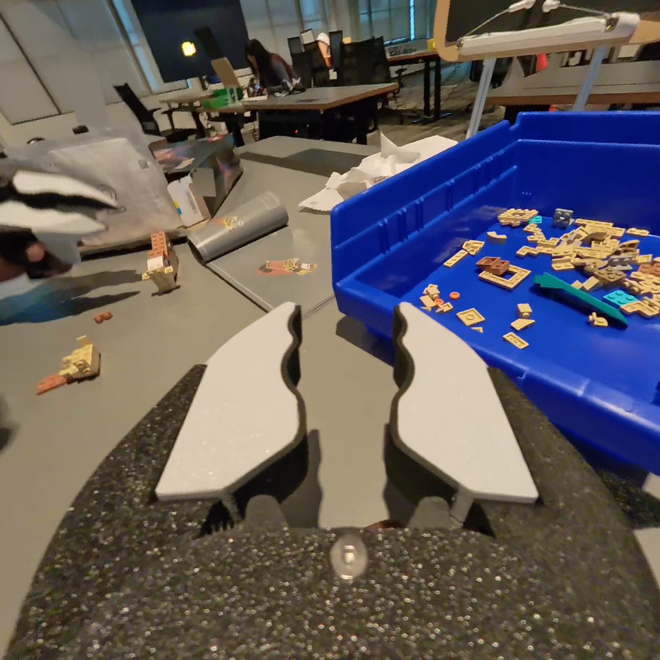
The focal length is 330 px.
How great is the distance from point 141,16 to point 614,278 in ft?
21.335

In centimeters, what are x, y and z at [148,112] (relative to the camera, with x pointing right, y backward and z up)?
(-201.1, -382.7, 245.2)

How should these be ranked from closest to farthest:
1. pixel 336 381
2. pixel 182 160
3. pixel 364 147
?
1. pixel 336 381
2. pixel 182 160
3. pixel 364 147

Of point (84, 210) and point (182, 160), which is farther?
point (182, 160)

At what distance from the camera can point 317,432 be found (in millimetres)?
213

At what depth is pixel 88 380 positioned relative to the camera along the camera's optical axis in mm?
295

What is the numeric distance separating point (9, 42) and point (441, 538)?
769.3 cm

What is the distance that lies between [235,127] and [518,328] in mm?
4627

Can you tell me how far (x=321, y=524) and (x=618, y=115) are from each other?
410 millimetres

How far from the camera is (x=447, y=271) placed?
12.34 inches

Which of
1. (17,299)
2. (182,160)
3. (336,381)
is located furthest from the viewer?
(182,160)

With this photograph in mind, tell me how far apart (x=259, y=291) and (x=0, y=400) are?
234 mm

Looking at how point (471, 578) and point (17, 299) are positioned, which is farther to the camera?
point (17, 299)

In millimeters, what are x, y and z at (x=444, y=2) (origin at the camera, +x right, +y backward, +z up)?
(169, -466, 475)

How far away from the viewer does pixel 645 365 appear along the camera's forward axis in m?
0.197

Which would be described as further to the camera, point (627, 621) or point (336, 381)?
point (336, 381)

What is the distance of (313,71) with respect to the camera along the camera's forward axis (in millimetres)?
4218

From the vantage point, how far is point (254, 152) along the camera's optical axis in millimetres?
901

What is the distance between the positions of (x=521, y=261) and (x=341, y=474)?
261 mm

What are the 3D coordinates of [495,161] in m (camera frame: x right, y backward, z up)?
(0.171, -0.325, 0.172)

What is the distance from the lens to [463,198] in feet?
1.027

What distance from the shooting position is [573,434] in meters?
0.177

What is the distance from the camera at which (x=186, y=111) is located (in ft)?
13.642
